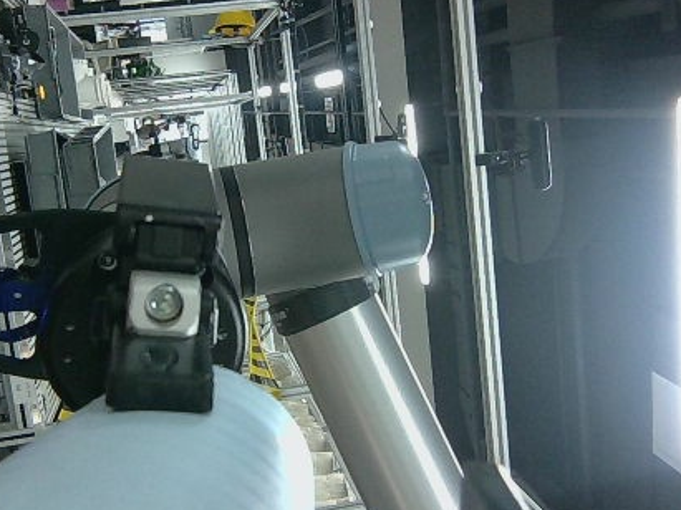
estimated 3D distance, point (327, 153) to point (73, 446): 30.0cm
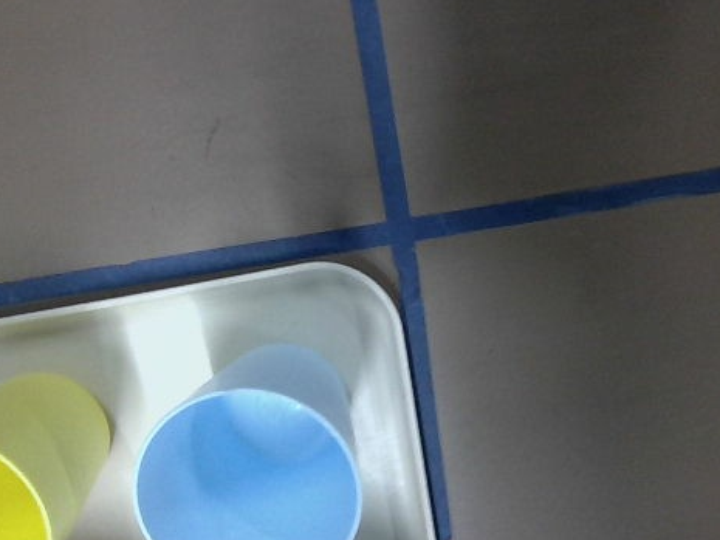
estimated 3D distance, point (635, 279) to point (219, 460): 19.9cm
